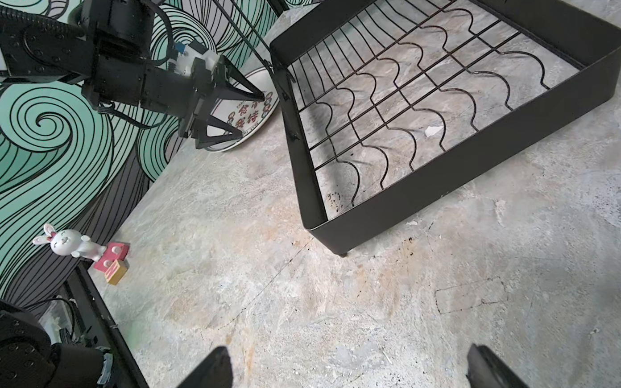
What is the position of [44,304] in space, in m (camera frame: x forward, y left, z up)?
(0.654, 0.505, -0.200)

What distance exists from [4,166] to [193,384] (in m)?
0.704

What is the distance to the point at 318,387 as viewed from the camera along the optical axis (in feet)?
0.877

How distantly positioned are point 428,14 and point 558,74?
0.732 feet

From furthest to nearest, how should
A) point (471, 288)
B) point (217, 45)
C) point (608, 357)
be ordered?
point (217, 45) → point (471, 288) → point (608, 357)

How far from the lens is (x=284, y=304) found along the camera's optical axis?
13.05 inches

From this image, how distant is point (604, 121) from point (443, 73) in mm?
169

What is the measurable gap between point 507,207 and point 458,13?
27.2 centimetres

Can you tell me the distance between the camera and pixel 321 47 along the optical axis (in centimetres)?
55.9

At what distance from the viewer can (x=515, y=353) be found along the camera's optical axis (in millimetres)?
196

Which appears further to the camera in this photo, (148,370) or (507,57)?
(148,370)

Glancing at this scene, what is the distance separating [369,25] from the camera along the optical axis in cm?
50.5

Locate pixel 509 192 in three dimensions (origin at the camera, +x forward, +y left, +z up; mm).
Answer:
(248, -178, 1)

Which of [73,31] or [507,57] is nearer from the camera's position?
[507,57]

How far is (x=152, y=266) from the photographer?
51.6cm

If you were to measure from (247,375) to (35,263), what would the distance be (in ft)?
1.808

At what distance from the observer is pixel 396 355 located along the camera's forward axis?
24.2 centimetres

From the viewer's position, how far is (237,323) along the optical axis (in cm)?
35.8

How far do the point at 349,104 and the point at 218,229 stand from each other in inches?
10.22

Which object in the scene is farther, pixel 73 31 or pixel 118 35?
pixel 118 35

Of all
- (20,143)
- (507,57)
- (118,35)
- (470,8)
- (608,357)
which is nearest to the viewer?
(608,357)

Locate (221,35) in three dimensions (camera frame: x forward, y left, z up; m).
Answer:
(0.757, 0.210, 0.360)

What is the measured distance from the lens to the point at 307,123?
47.2 centimetres
